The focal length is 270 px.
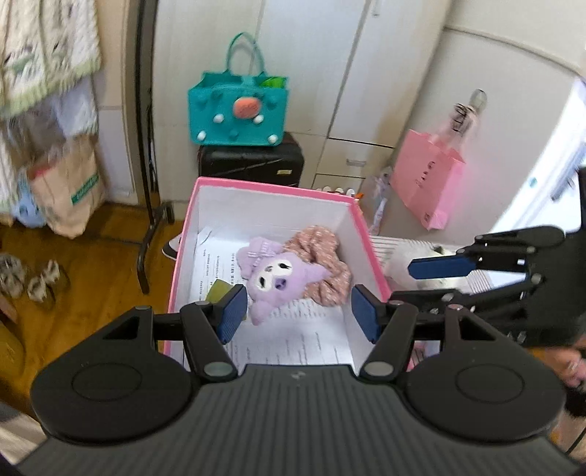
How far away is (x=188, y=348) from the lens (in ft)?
0.230

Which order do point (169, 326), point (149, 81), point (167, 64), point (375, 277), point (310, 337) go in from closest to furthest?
point (169, 326), point (375, 277), point (310, 337), point (167, 64), point (149, 81)

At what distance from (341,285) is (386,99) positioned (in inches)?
37.64

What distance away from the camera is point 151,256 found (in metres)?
1.096

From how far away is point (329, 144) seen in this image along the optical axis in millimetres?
1131

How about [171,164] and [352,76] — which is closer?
[352,76]

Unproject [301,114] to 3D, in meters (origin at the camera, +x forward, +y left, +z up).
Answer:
(1.005, -0.020, 0.436)

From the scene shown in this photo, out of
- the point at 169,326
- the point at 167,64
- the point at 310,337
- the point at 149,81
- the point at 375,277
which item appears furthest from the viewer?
the point at 149,81

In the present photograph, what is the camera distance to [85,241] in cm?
104.2

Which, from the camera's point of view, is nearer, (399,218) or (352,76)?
(352,76)

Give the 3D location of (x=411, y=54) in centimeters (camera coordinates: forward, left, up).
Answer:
(86.6, -45.9, 68.7)

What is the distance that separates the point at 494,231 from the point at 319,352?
0.675 meters

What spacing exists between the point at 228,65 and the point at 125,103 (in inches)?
19.68

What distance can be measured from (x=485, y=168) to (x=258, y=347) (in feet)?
2.662

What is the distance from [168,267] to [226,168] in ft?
1.785

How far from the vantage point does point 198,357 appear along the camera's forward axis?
0.213ft

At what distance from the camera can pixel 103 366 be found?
5.0 centimetres

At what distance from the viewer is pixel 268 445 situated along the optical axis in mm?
36

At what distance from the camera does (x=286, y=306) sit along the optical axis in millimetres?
343

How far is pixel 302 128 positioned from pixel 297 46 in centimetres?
34.1

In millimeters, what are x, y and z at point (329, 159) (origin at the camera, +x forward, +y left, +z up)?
(1189, -147, 297)

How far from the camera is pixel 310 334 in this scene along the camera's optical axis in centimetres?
32.1
